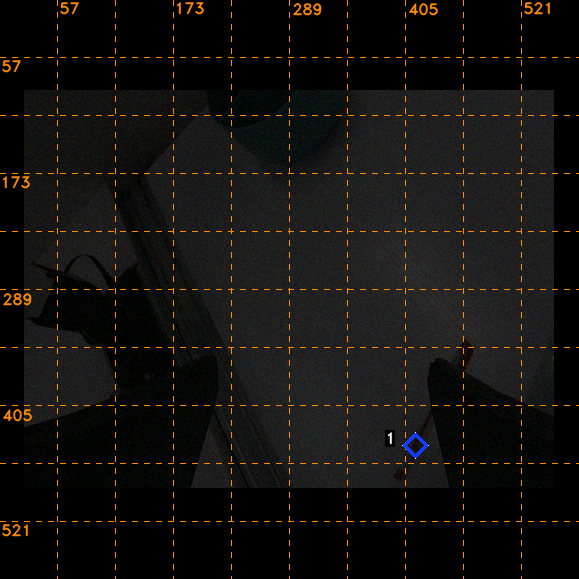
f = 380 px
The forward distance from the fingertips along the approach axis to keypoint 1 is 0.057 meters.
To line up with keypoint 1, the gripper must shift right.
